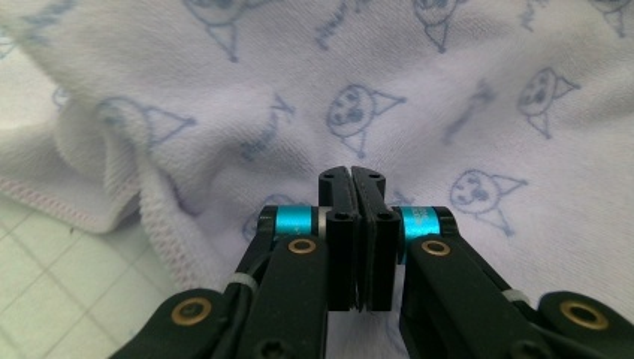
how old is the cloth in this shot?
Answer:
Can't tell the cloth's age from a photo.
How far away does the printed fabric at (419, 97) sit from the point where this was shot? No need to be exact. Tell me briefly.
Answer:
Maybe 12 centimeters.
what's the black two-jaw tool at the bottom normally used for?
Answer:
gripping and picking up objects
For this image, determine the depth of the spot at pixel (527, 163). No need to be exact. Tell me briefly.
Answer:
Its depth is about 12 centimeters.
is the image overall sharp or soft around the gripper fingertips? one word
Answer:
Sharp
